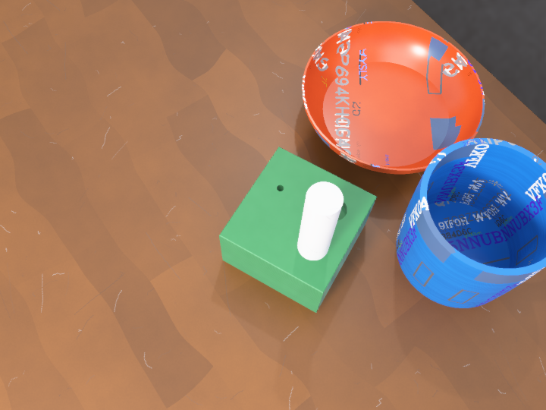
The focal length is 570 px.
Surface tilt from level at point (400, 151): 0°
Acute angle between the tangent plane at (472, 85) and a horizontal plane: 70°
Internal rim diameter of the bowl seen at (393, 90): 125 millimetres
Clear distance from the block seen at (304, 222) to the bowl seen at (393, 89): 22 millimetres
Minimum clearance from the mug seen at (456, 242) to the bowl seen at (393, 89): 8 millimetres
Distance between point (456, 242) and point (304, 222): 138 millimetres
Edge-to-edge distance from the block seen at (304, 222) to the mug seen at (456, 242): 20 millimetres
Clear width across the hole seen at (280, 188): 4 millimetres
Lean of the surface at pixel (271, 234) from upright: 90°
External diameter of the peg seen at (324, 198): 19 millimetres
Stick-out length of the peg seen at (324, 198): 63 millimetres
